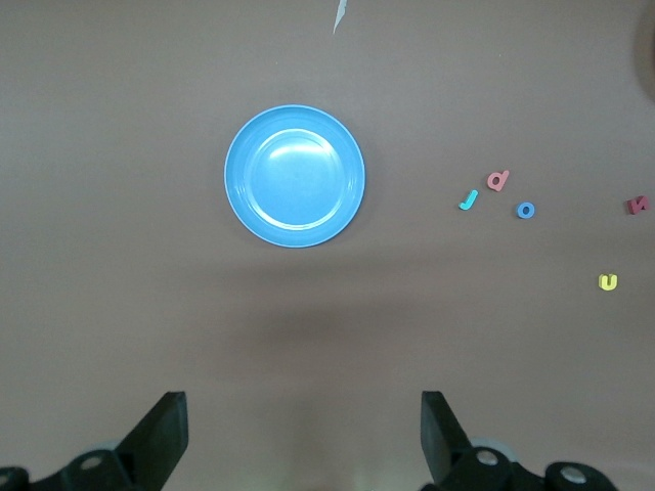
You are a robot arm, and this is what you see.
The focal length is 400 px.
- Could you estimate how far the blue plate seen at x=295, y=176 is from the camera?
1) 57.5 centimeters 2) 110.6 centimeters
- 1)
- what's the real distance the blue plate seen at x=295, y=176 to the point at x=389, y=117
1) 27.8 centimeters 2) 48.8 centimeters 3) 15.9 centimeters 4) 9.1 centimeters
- 3)
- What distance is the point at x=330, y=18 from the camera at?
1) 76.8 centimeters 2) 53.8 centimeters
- 2)
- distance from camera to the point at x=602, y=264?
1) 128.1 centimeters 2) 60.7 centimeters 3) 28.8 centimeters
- 2)
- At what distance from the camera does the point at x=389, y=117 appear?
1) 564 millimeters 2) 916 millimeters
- 1)
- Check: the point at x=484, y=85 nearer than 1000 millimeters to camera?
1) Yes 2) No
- 1)
